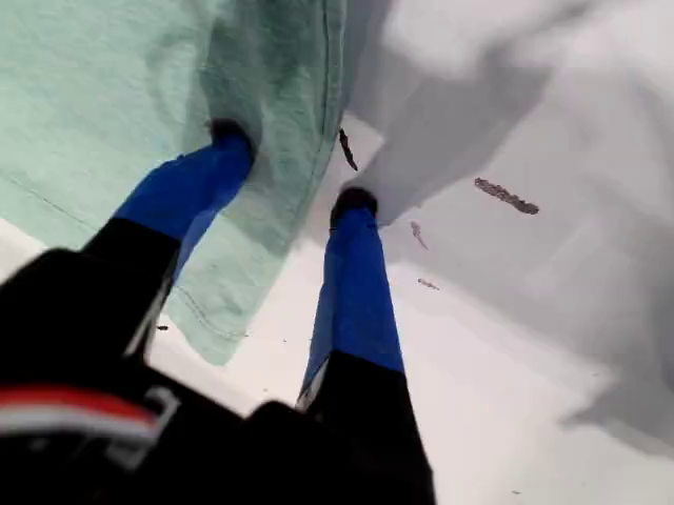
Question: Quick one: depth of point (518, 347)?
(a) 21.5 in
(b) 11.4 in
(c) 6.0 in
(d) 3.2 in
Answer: c

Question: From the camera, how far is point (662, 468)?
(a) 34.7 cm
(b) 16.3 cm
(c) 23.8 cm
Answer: b

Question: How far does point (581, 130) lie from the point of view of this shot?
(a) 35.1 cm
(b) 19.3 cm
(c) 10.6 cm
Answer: c

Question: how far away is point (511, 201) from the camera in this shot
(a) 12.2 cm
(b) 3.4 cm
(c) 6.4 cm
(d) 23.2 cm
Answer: a

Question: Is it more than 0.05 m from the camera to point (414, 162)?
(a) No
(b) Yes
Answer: b

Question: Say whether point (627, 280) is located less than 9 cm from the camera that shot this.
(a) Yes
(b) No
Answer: b

